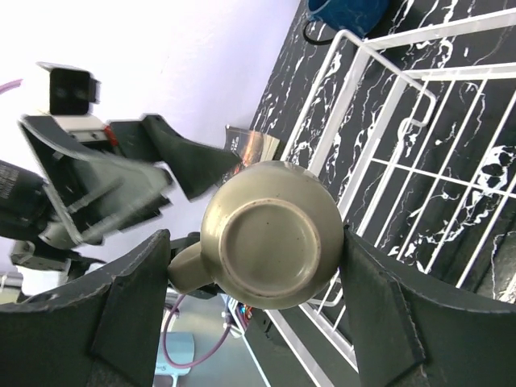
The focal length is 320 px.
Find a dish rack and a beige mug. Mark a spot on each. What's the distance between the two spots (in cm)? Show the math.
Dish rack: at (450, 30), depth ≈ 22.0 cm
Beige mug: at (269, 247), depth ≈ 12.0 cm
Offset in the image plane ≈ 18.9 cm
Depth offset = 22.0 - 12.0 = 10.0 cm
Distance = √(offset in the image plane² + depth offset²) = √(18.9² + 10.0²) = 21.4 cm
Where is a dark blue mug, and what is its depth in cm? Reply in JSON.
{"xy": [359, 16], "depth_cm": 42.6}
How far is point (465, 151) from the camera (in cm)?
28.7
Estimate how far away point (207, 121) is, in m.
0.74
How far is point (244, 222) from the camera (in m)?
0.12
